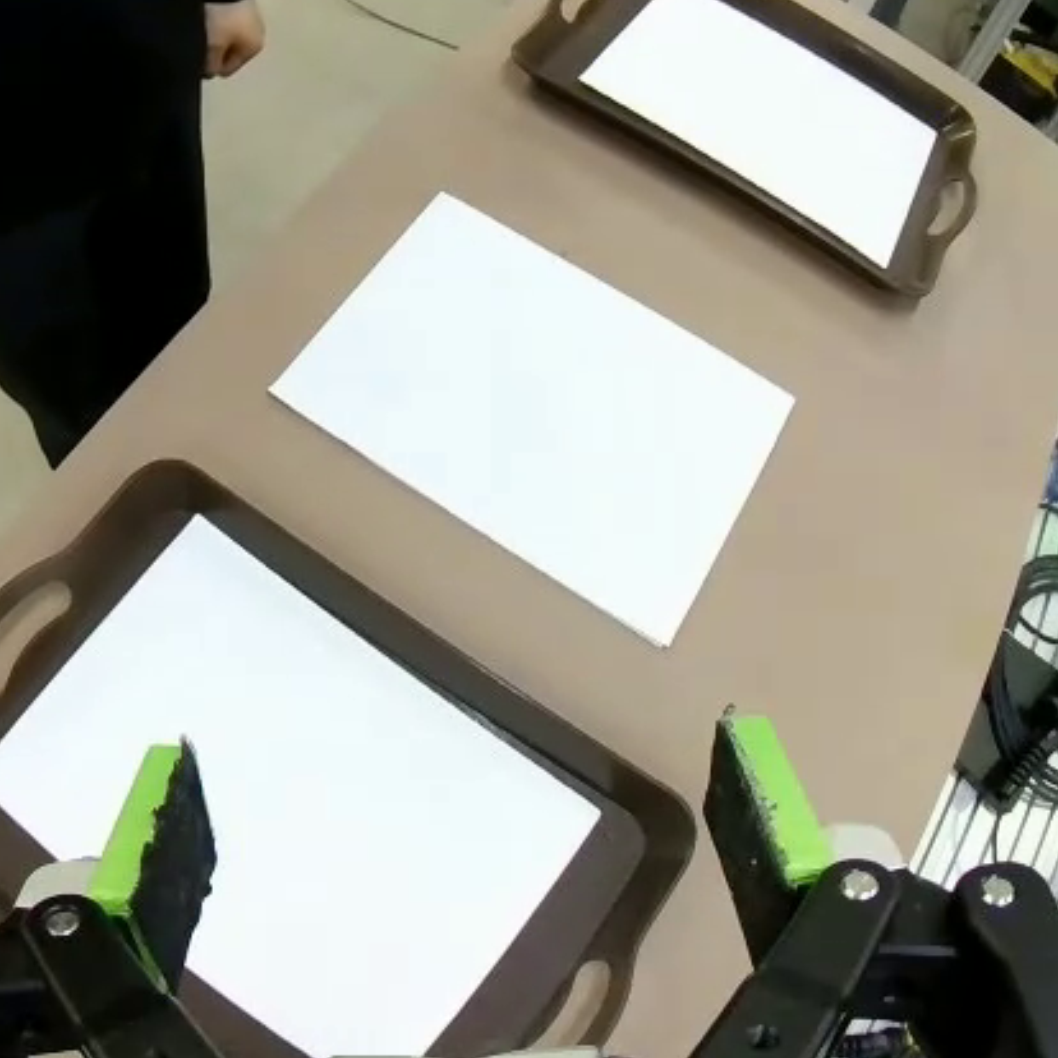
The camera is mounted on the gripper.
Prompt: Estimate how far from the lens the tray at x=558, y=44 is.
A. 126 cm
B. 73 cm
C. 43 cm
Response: B. 73 cm

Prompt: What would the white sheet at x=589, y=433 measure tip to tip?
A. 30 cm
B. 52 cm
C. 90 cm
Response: A. 30 cm

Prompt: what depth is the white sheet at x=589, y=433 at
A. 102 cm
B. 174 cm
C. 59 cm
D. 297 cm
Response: C. 59 cm

